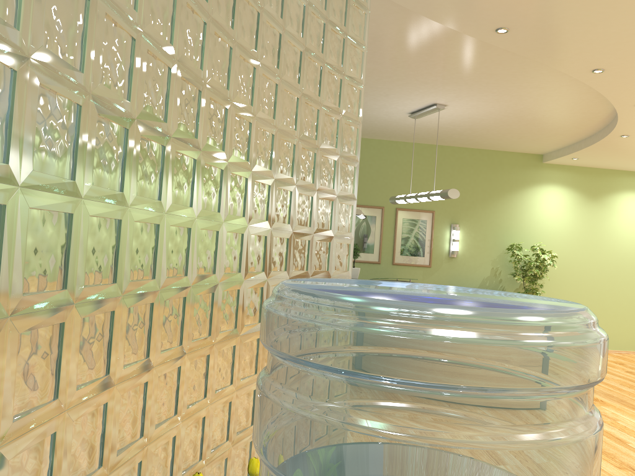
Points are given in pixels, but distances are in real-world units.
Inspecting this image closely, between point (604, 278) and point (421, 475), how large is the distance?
11.0m

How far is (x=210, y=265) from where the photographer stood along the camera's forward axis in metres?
1.75

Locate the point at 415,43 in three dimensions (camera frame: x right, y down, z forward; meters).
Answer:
(0.91, -1.81, 5.13)

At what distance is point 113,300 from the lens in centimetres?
119

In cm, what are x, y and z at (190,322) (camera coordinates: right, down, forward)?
(-38, 25, 163)

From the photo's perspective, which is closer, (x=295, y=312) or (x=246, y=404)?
(x=295, y=312)

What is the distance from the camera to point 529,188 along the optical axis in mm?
9896

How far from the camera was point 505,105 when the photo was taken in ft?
22.8

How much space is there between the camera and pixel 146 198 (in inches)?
51.8

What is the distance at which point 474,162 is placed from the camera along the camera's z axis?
9.78m

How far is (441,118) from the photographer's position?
309 inches

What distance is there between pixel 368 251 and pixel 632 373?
442 cm

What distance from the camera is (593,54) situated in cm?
469

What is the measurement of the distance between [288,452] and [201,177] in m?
1.31

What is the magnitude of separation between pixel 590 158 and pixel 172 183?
30.6ft

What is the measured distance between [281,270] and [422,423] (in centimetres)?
194

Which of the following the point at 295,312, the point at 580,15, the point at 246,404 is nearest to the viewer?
the point at 295,312

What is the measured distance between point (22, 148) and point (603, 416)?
626 centimetres

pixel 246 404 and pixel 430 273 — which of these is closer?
pixel 246 404

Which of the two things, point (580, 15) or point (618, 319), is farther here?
point (618, 319)

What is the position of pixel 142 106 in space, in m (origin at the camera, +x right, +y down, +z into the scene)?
(-0.40, -0.30, 1.27)

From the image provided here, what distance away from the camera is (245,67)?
6.28 ft

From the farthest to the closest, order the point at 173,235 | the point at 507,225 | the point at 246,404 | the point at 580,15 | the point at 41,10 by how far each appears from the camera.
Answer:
the point at 507,225 > the point at 580,15 > the point at 246,404 > the point at 173,235 > the point at 41,10
